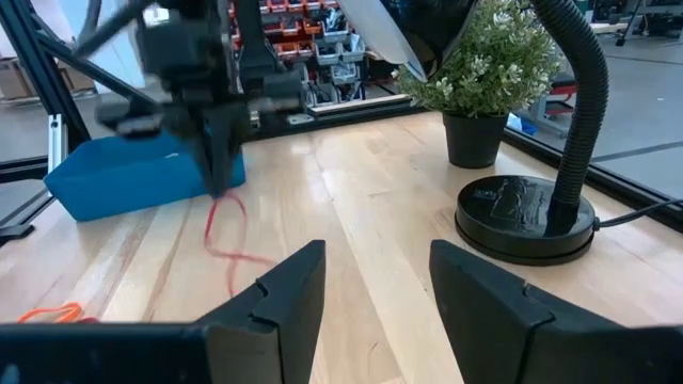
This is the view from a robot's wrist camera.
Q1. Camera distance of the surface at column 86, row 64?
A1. around 57.6 cm

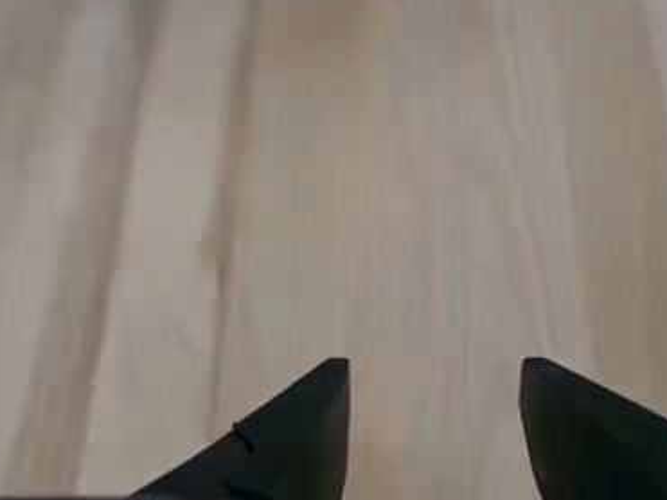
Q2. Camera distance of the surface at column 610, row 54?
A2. around 25.6 cm

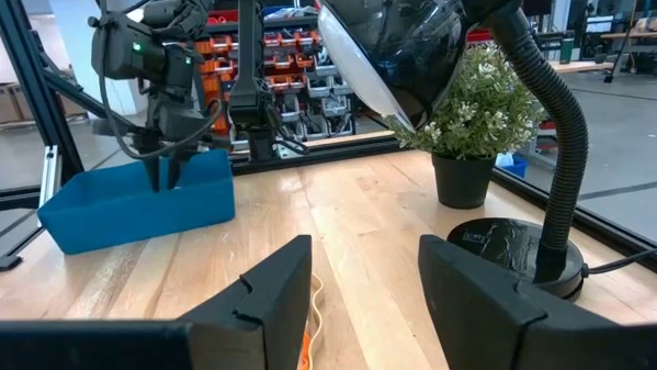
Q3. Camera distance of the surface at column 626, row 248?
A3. around 36.2 cm

